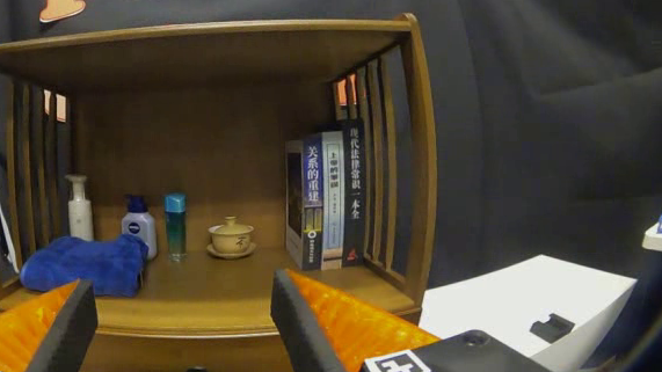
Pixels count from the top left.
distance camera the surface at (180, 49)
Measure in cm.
45.5

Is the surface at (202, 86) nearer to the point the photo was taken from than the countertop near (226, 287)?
No

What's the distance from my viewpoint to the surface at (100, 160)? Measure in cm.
70.3

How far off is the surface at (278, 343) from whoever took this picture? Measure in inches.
17.6

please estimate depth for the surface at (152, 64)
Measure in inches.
19.9

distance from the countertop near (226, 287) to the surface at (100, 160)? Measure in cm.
43.5

